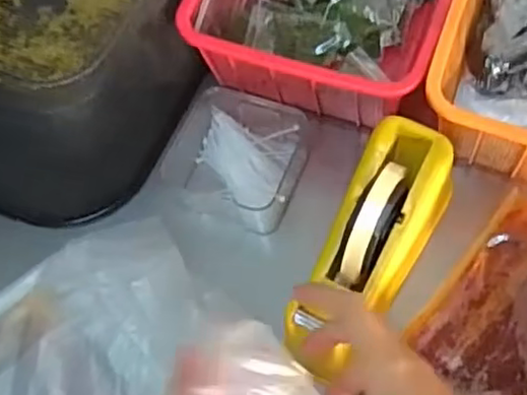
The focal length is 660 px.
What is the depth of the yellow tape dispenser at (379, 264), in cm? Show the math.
Edges: (428, 127), (309, 372)
True size ≈ 21.3 cm
Size in the image = sqrt((428 - 309)^2 + (372 - 127)^2) = 272 px
Distance from the camera = focal length * true size / size in the image = 660 * 21.3 / 272 = 51.7 cm
